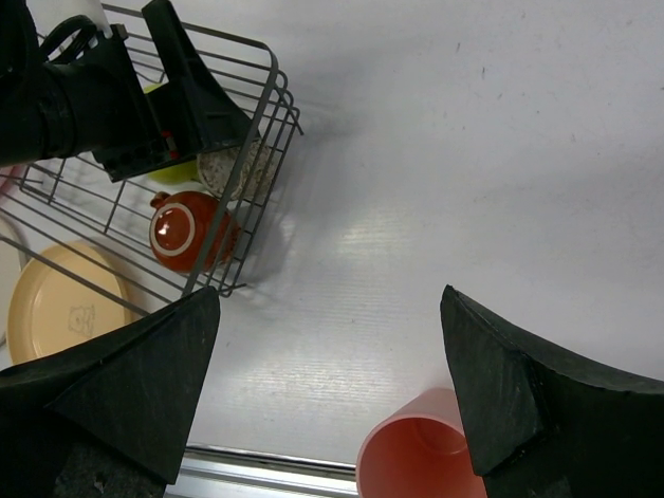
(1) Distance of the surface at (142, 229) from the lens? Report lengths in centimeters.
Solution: 51.2 centimeters
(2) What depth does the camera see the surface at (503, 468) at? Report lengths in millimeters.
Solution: 89 millimeters
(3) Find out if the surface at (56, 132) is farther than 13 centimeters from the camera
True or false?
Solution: true
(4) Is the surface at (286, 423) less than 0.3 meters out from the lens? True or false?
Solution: false
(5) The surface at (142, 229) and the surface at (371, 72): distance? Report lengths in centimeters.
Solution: 32.8 centimeters
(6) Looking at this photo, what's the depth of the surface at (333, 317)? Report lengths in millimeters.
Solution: 417 millimeters
